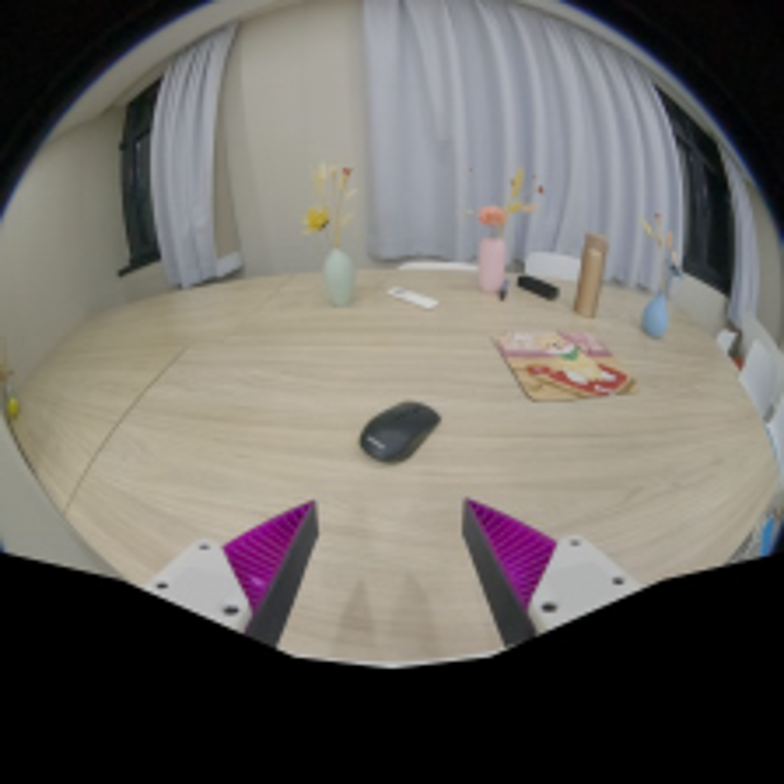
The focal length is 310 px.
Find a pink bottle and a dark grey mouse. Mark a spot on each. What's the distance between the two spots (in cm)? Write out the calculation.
Pink bottle: pixel (491, 250), depth ≈ 66.3 cm
Dark grey mouse: pixel (397, 435), depth ≈ 33.9 cm
Difference across the image ≈ 45.7 cm
Depth difference = 66.3 − 33.9 = 32.4 cm
Distance = √(difference across the image² + depth difference²) = √(45.7² + 32.4²) = 56.0 cm
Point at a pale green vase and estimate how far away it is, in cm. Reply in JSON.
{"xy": [337, 271], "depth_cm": 62.4}
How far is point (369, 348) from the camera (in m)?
0.538
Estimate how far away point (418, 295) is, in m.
0.703
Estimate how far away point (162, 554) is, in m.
0.225
